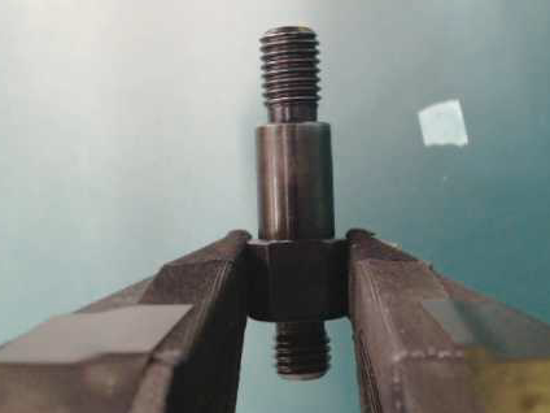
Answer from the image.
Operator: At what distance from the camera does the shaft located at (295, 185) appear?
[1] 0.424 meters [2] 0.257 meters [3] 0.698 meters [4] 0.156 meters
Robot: 4
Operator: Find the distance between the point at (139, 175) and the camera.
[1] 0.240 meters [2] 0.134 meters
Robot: 1
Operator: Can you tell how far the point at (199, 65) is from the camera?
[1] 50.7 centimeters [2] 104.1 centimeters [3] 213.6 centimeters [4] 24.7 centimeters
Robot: 4
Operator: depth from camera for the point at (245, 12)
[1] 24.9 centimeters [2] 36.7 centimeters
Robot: 1
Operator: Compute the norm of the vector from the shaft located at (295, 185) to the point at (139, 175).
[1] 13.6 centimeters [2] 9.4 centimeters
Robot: 2
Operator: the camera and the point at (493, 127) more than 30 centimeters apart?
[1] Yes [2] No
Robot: 2
